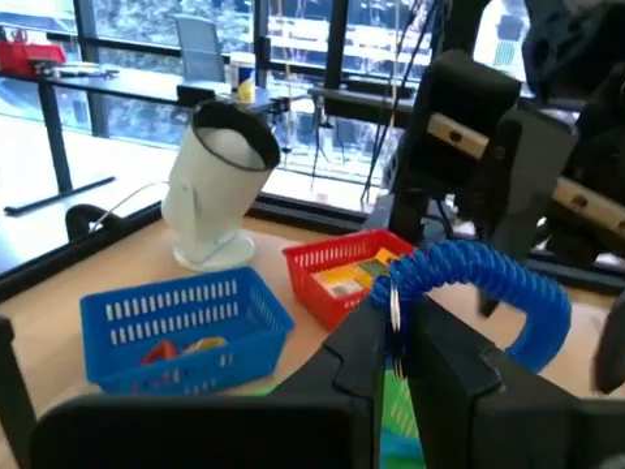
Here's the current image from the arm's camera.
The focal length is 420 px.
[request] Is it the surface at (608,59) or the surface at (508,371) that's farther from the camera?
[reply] The surface at (608,59)
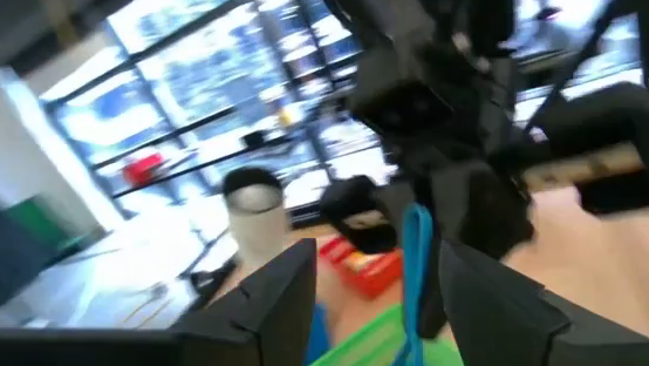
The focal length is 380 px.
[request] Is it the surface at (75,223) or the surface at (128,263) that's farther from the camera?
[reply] The surface at (75,223)
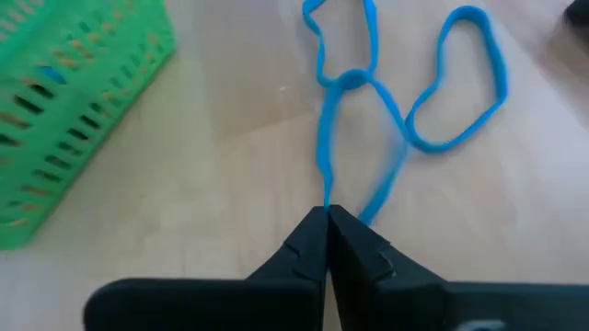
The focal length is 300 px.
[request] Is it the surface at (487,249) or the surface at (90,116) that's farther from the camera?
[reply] The surface at (90,116)
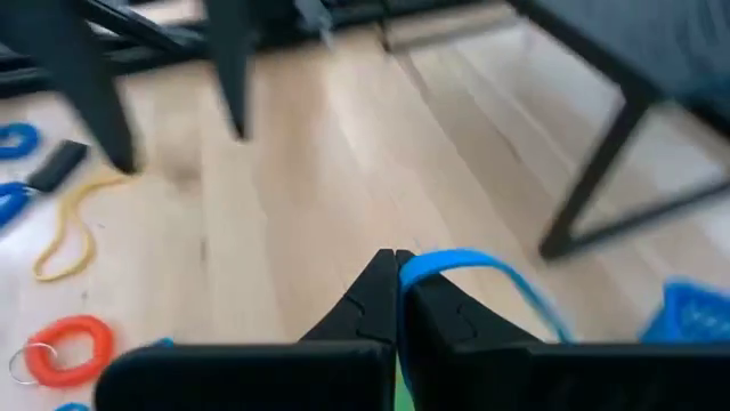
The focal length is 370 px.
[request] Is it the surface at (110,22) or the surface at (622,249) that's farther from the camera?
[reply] The surface at (110,22)
